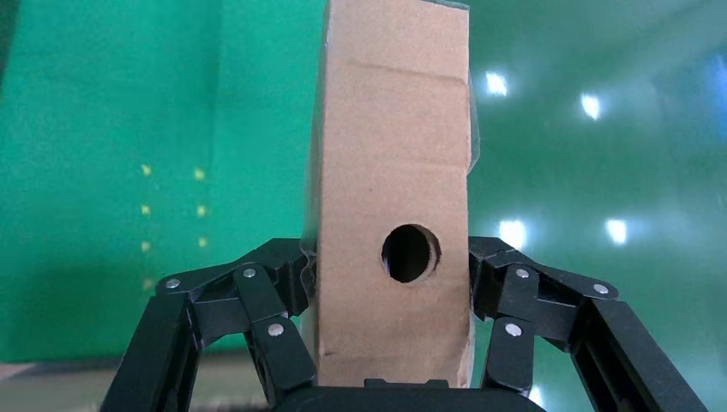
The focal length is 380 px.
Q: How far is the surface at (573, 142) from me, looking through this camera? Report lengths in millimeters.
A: Around 833 millimeters.
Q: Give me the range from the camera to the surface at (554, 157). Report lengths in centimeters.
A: Roughly 80.7 centimeters.
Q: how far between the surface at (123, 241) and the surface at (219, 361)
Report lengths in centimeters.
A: I get 21.4 centimeters.
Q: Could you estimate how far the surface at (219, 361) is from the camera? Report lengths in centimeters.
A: Looks like 51.2 centimeters.
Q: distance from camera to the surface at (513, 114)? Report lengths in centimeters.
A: Roughly 79.7 centimeters.
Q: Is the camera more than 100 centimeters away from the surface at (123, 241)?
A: No
